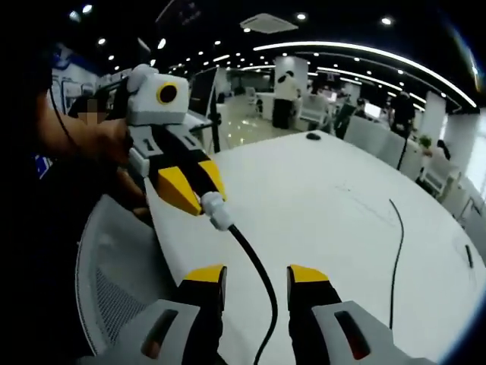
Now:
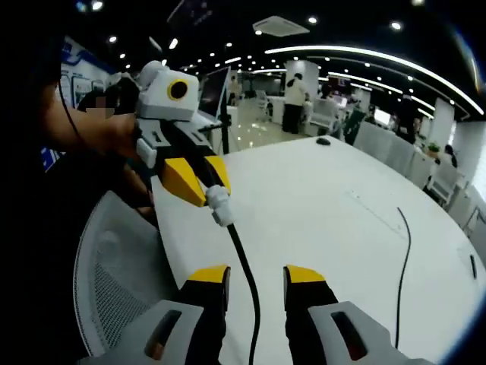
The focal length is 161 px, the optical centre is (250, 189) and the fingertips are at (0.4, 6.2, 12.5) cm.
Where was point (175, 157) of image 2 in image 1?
[169, 166]
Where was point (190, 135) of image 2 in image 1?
[182, 139]
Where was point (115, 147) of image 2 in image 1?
[108, 151]
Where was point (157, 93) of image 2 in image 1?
[146, 98]
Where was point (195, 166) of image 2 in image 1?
[189, 175]
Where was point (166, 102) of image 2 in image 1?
[156, 107]
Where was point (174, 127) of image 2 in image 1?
[165, 131]
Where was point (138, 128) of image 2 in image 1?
[129, 136]
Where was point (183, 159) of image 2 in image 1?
[176, 168]
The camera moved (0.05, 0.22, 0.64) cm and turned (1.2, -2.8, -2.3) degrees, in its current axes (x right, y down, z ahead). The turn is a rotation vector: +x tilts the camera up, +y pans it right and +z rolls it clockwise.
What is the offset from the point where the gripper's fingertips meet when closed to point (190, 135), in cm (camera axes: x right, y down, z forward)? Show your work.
Match in image 1: (182, 139)
Lens distortion: small
Corrected for the turn = (182, 139) rotated by (-1.2, 2.8, 2.3) degrees = (193, 141)
Disparity in y = 141 - 135 = 6 px, too small to triangulate
Depth by eye ≈ 17.4 cm
Right of the camera ≈ -7.1 cm
Down from the camera ≈ -6.3 cm
Offset = (right, down, depth) - fingertips = (-7.1, -6.3, 17.4) - (0.4, 6.2, 12.5) = (-7.5, -12.5, 4.9) cm
Between the fingers? no
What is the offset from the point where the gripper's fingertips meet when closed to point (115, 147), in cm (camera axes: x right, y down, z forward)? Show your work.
Match in image 1: (108, 151)
Lens distortion: too large to triangulate
Depth by eye ≈ 18.0 cm
Right of the camera ≈ -21.0 cm
Down from the camera ≈ -6.6 cm
Offset = (right, down, depth) - fingertips = (-21.0, -6.6, 18.0) - (0.4, 6.2, 12.5) = (-21.4, -12.8, 5.5) cm
Between the fingers? no
